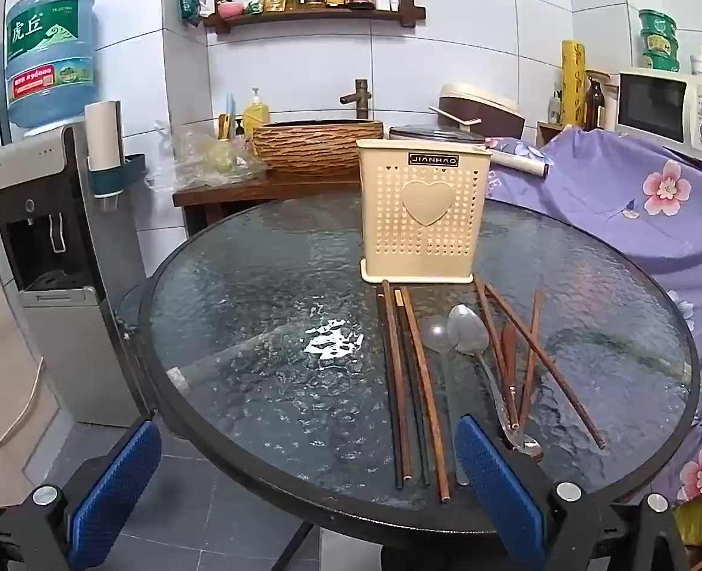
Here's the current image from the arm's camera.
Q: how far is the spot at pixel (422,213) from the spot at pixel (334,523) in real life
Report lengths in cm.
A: 30.6
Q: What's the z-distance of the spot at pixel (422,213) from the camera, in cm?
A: 38.2
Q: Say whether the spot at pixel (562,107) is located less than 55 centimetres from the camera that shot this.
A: no
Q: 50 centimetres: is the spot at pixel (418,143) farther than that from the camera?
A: no
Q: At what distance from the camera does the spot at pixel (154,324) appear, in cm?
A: 34.5
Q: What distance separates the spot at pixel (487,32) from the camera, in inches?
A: 43.5
